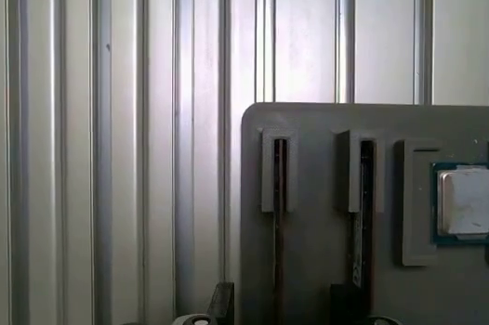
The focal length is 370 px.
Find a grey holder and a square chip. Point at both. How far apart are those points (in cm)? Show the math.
Grey holder: at (312, 121), depth ~ 17.1 cm
Square chip: at (470, 201), depth ~ 16.3 cm
Gap in the image plane ~ 7.9 cm
Depth gap = 17.1 - 16.3 = 0.8 cm
Total distance = sqrt(gap in the image plane**2 + depth gap**2) = sqrt(7.9**2 + 0.8**2) = 7.9 cm
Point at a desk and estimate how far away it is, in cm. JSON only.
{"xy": [99, 139], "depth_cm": 17.7}
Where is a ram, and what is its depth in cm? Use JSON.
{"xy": [277, 205], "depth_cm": 15.4}
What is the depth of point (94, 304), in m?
0.18
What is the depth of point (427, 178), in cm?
16.5
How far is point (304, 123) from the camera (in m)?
0.17
